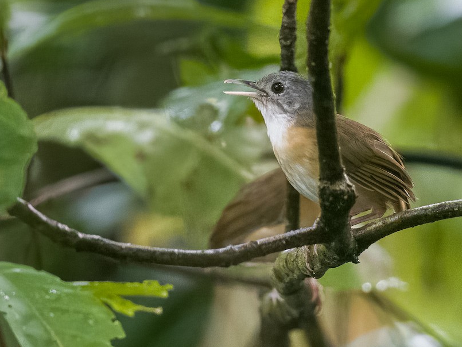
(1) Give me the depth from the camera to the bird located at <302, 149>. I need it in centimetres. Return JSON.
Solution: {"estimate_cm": 48.7}
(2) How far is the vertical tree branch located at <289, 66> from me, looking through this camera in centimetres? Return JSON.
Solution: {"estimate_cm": 51.1}
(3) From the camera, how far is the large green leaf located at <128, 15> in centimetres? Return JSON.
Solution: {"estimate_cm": 70.9}
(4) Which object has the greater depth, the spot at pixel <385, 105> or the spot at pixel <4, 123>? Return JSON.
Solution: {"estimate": "spot at pixel <385, 105>"}
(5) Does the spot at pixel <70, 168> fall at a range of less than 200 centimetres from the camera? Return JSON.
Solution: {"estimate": true}
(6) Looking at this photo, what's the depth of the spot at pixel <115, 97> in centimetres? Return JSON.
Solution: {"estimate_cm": 95.7}
